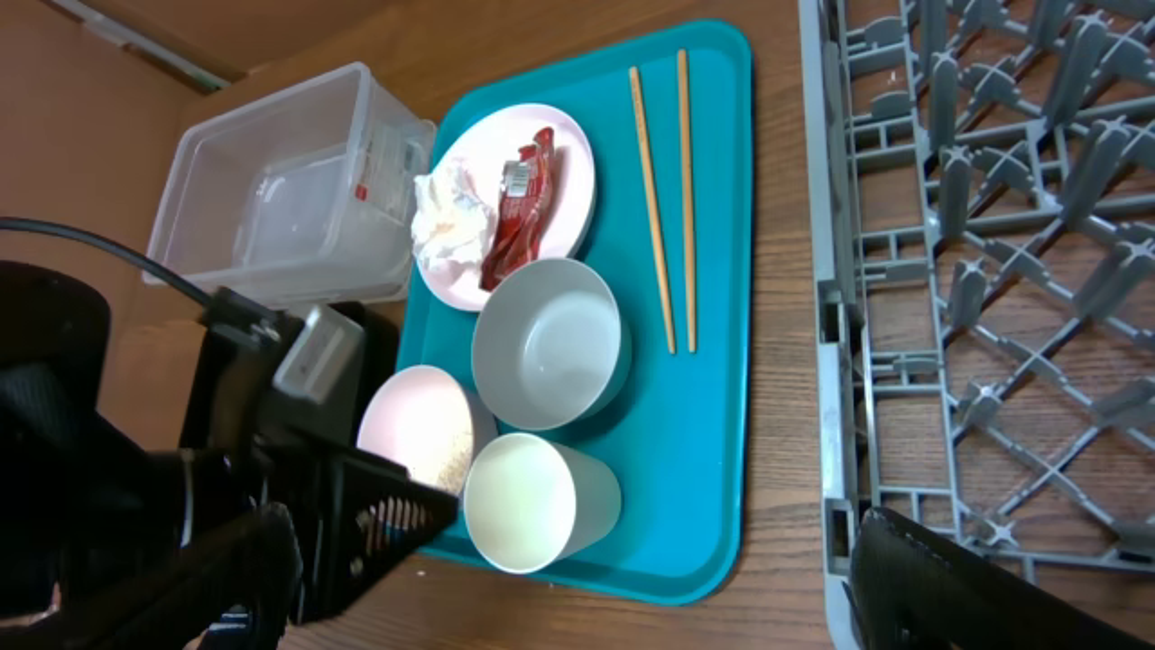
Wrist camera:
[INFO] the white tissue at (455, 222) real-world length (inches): 4
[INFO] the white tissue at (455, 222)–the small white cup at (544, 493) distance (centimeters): 27
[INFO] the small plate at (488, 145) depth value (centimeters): 52
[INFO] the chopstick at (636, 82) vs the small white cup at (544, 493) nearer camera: small white cup
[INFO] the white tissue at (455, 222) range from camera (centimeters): 51
